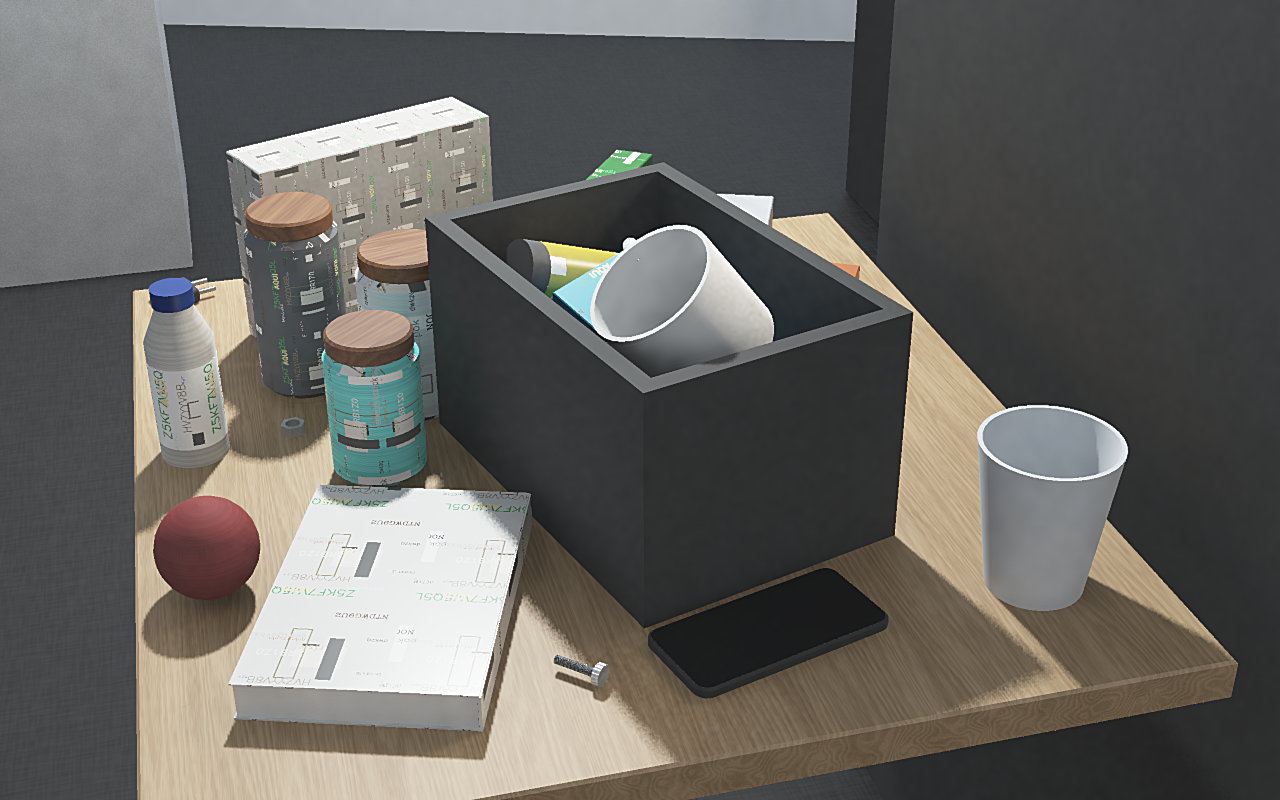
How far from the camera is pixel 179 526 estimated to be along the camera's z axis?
3.477 ft

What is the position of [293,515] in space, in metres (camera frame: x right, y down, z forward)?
(-0.241, 0.080, 1.180)

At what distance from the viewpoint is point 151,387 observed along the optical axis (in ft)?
3.984

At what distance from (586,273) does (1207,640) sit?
47.5cm

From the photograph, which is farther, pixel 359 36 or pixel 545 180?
pixel 359 36

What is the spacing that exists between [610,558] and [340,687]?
19.8 centimetres

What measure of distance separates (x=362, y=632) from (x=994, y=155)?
688 mm

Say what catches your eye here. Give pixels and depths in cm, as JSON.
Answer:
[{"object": "jar", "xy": [374, 398], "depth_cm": 116.8}, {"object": "cup", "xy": [1042, 512], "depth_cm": 103.3}]

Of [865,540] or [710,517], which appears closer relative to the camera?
[710,517]

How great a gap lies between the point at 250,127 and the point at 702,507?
2.910 metres

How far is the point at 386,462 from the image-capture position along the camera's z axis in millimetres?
1195

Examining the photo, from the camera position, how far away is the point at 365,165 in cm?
135.5

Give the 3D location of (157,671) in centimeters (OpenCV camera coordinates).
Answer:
(-29.4, 16.5, 103.1)

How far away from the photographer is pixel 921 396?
4.340ft

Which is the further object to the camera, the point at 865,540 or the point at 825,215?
the point at 825,215

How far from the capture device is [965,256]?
148.3 centimetres

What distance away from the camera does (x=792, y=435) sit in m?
1.062

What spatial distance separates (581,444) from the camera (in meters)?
1.076
